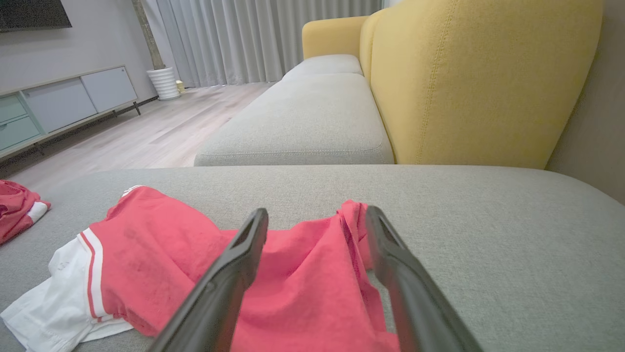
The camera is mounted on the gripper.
### What's the additional depth of pixel column 329, row 21 compared with pixel column 72, row 116 (inches)?
~21.9 inches

### Between pixel column 343, row 234 and pixel column 355, row 71, what's closest to the camera?
Pixel column 343, row 234

### Give me the depth of pixel column 343, row 245. Measure in inches.
~8.2 inches

